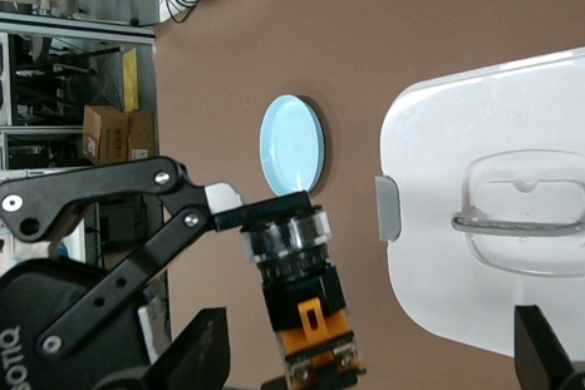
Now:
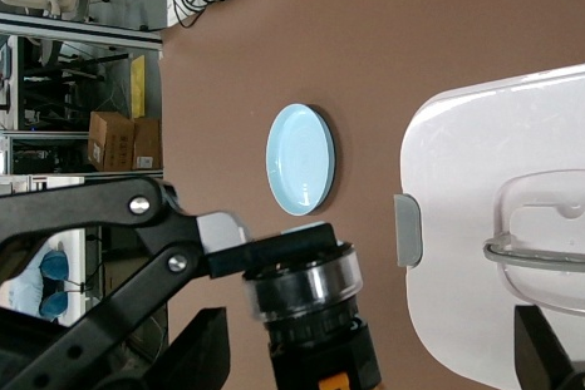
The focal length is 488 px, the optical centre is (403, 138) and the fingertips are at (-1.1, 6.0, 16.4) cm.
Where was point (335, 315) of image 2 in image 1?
[310, 257]
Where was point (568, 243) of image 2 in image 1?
[523, 214]
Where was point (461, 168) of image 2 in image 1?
[433, 151]
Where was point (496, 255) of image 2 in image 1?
[462, 225]
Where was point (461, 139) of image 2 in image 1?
[432, 125]
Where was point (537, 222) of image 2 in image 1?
[498, 197]
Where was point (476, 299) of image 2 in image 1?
[447, 266]
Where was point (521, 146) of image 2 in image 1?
[484, 130]
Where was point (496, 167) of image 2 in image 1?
[463, 149]
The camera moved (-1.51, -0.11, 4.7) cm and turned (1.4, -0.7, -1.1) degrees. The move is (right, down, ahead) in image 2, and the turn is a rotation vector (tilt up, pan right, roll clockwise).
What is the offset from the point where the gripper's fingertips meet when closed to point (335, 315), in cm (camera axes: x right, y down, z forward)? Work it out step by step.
Same point in image 1: (310, 257)
Lens distortion: small
With the camera's turn undone = (310, 257) rotated by (-1.4, 0.7, 1.1) degrees = (313, 268)
Disparity in y = 268 - 315 = -47 px
Pixels from centre = 268 - 138 = 130 px
Depth = (focal length · move down - pixels from centre · move ahead) / disparity = (488 · (-0.11) - 130 · 4.7) / (-47) = (-53.68 - 611) / (-47) = -664.68 / (-47) = 14.1 cm
Right of the camera = (x - centre x) · depth / focal length = (335 - 403) · 14.1 / 488 = -2.0 cm
Down from the camera = (y - centre y) · depth / focal length = (315 - 138) · 14.1 / 488 = 5.1 cm
From the fingertips = (right, down, depth) - fingertips = (-2.0, 5.1, 14.1) - (-1.1, 6.0, 16.4) = (-0.9, -0.9, -2.3) cm
Between the fingers? maybe
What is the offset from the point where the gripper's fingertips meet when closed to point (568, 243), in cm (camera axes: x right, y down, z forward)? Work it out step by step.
Same point in image 1: (523, 214)
Lens distortion: small
With the camera's turn undone = (523, 214) rotated by (-1.4, 0.7, 1.1) degrees = (528, 229)
Disparity in x = 528 - 568 = -40 px
Pixels from centre = 528 - 403 = 125 px
Depth = (focal length · move right - pixels from centre · move ahead) / disparity = (488 · (-1.51) - 125 · 4.7) / (-40) = (-736.88 - 587.5) / (-40) = -1324.38 / (-40) = 33.1 cm
Right of the camera = (x - centre x) · depth / focal length = (568 - 403) · 33.1 / 488 = 11.2 cm
Down from the camera = (y - centre y) · depth / focal length = (243 - 138) · 33.1 / 488 = 7.1 cm
From the fingertips = (right, down, depth) - fingertips = (11.2, 7.1, 33.1) - (-1.1, 6.0, 16.4) = (12.3, 1.1, 16.7) cm
Between the fingers? no
